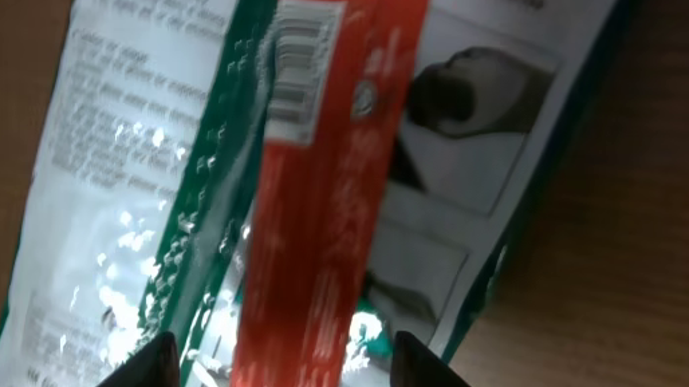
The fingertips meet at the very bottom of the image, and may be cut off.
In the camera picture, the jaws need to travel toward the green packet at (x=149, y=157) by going up.
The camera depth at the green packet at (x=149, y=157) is 12 cm.
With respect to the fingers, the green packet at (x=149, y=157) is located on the left.
